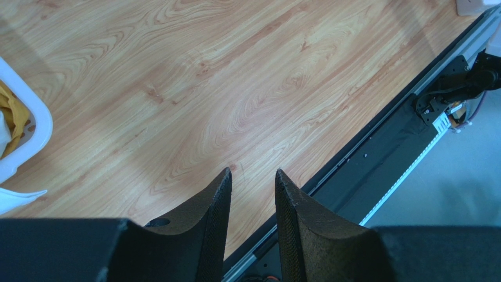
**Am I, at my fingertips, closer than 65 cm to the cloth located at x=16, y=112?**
yes

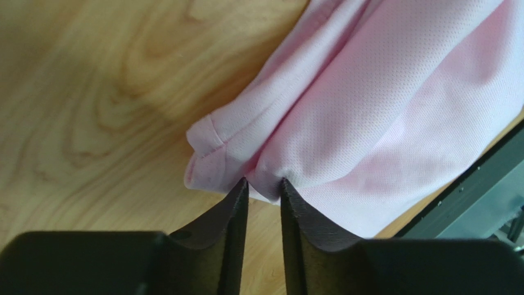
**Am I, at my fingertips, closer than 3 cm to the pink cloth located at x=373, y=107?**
no

